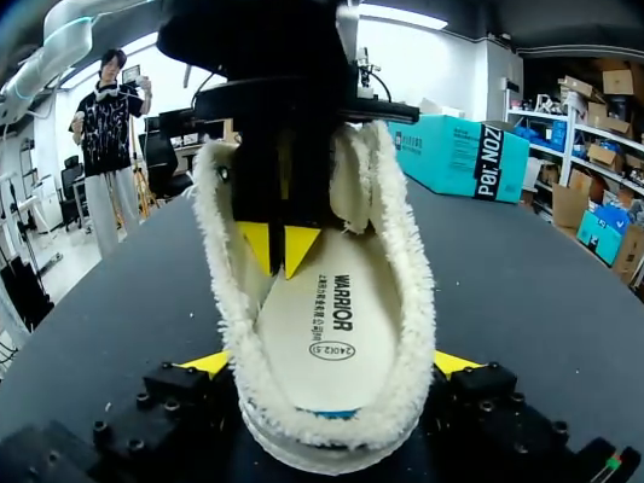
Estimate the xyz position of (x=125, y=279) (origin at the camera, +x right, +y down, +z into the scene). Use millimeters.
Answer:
(-174, 30, 172)

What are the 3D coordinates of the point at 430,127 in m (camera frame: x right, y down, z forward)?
(0.200, -0.216, 0.409)

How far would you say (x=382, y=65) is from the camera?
2.768m

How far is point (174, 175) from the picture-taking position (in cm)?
219.7

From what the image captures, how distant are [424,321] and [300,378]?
0.044 meters

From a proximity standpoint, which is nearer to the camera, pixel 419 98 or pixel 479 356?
pixel 479 356

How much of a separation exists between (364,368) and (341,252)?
76 mm

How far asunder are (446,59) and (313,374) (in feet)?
13.772

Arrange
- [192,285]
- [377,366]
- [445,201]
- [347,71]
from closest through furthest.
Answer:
[377,366] → [347,71] → [192,285] → [445,201]

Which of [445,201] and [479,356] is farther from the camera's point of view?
[445,201]

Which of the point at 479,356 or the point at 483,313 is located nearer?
the point at 479,356

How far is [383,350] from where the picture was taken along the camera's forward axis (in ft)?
0.272

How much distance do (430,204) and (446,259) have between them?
0.175 meters

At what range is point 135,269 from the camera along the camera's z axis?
0.612 feet

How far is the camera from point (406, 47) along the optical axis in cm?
263.4

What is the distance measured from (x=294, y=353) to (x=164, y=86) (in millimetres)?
3821

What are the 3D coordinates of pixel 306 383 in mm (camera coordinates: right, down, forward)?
(-5, 45, 72)

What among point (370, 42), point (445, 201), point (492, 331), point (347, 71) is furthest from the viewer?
point (370, 42)

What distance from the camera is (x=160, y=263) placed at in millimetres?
198

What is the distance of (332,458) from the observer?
50 millimetres

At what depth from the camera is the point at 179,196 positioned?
399mm

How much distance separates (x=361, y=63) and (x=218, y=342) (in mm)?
1980

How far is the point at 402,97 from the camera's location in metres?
2.964
